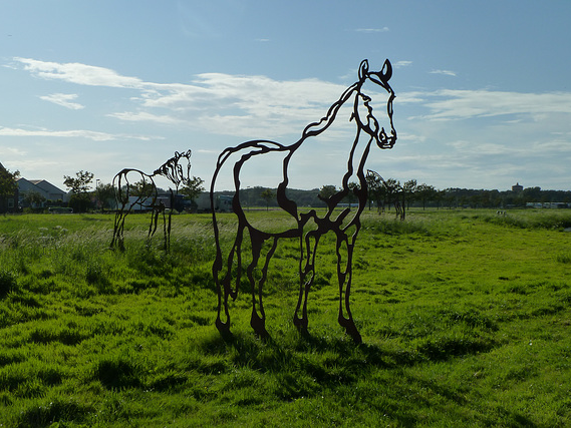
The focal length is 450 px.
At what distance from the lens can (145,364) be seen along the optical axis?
544 cm

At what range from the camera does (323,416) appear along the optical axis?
14.9 ft

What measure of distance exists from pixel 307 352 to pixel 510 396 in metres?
2.50

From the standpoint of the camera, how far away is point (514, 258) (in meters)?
17.9

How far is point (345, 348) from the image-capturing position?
6.38m

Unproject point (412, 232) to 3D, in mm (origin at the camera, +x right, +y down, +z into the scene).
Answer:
(7407, 1053, 26430)

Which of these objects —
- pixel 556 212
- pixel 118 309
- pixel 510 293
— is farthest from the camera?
pixel 556 212

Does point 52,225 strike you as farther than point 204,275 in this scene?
Yes

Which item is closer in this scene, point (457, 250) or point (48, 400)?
point (48, 400)

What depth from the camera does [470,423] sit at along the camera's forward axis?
4549 millimetres

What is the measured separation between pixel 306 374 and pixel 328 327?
6.02ft

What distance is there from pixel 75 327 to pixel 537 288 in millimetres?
10355

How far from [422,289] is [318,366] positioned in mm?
6858

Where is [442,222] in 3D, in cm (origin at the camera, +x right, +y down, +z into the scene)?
(1162, 60, 3376)

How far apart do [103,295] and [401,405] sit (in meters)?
6.67

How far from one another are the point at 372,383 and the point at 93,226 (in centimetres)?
1622

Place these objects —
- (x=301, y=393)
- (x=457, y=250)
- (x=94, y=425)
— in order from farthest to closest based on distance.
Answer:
(x=457, y=250)
(x=301, y=393)
(x=94, y=425)

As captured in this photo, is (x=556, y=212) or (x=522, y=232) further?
(x=556, y=212)

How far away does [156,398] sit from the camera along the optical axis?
4.84 meters

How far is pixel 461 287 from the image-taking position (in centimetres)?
1177

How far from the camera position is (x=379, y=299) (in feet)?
34.3

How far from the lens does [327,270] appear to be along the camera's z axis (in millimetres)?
13571

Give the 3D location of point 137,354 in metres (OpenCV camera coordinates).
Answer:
(-1.86, 1.77, 5.73)
